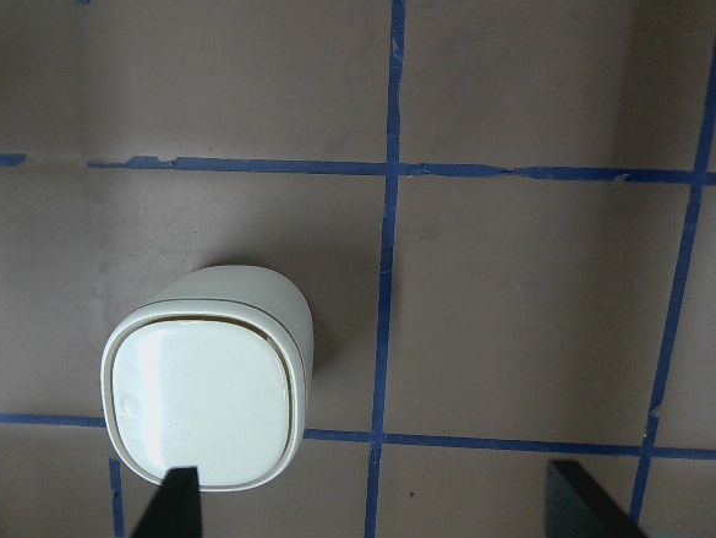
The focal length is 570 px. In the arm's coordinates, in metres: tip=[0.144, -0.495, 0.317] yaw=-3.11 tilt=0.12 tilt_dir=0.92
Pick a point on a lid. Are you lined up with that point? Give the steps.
Lid: at (200, 385)
Spot straight below the gripper: (370, 271)
Gap right in the image ≈ -0.108 m
Gap up in the image ≈ -0.047 m
Image right, in the arm's axes = (cos(yaw), sin(yaw)) = (cos(-3.11), sin(-3.11)) = (-1.000, -0.032)
Image up, in the arm's axes = (-sin(yaw), cos(yaw)) = (0.032, -1.000)
Move = gap right · image right + gap up · image up = -0.108 · (-1.000, -0.032) + (-0.047) · (0.032, -1.000) = (0.106, 0.050) m
Goal = tip + move = (0.144, -0.495) + (0.106, 0.050) = (0.250, -0.445) m
Length of the move = √(0.106² + 0.050²) = 0.117 m
Lined up (within 0.02 m)? 0.117 ≥ 0.02, so no
